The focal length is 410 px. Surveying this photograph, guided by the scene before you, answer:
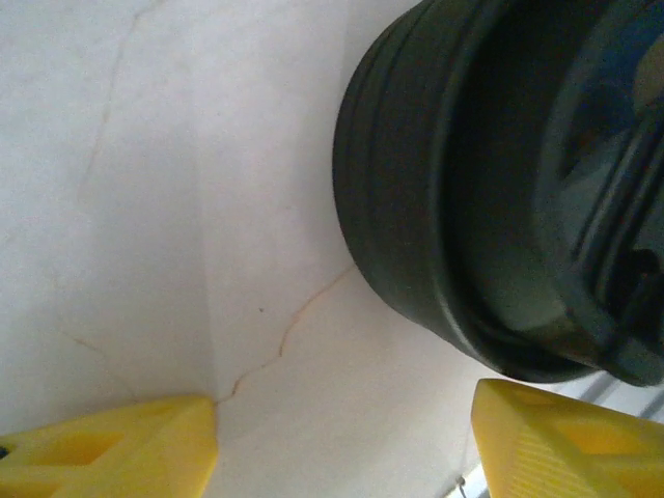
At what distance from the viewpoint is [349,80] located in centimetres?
9.0

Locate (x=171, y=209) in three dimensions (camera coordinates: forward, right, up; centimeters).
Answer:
(8.0, -3.2, 0.8)

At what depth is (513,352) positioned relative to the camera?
71 mm

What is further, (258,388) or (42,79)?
(258,388)

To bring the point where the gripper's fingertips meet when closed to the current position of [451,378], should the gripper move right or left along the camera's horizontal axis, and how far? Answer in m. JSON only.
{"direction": "right", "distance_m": 0.032}

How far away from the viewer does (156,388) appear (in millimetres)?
84

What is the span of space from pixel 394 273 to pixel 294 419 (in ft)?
0.150

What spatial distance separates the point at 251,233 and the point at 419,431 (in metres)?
0.072

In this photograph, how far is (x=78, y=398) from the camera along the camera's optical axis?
0.258 feet

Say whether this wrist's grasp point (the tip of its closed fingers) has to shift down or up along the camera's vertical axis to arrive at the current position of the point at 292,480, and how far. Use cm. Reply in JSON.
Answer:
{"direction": "down", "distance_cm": 2.2}

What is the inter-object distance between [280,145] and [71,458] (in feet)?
0.225

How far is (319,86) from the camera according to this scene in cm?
8.8

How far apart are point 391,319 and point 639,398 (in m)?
0.113

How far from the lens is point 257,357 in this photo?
91mm

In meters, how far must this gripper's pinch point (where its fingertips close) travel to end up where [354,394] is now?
0.009

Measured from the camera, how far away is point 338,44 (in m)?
0.088

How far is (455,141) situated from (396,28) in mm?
36

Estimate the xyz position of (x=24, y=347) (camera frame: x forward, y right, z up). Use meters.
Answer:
(0.074, -0.057, -0.018)

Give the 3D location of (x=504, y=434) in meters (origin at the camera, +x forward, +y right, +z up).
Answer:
(0.078, 0.033, -0.036)

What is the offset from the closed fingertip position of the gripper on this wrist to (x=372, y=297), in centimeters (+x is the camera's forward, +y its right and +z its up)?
(0.6, 0.8, 2.3)

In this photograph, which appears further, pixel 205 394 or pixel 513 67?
pixel 205 394

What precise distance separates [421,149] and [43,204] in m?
0.067

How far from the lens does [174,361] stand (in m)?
0.085

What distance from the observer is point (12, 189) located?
70 millimetres
